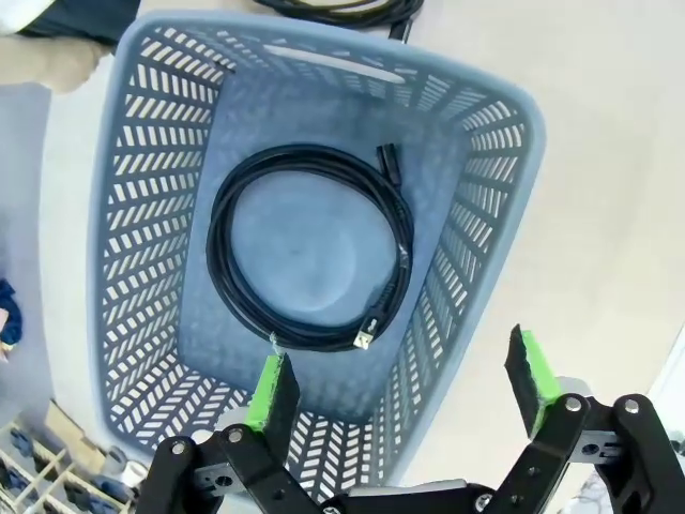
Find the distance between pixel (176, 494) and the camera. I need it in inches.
3.0 inches
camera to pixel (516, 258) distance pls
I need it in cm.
29.6 centimeters
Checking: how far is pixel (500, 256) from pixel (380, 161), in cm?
13.7 centimeters
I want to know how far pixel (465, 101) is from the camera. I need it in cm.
19.0 centimeters
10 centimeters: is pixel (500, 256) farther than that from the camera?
Yes
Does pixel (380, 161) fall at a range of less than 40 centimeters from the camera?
Yes
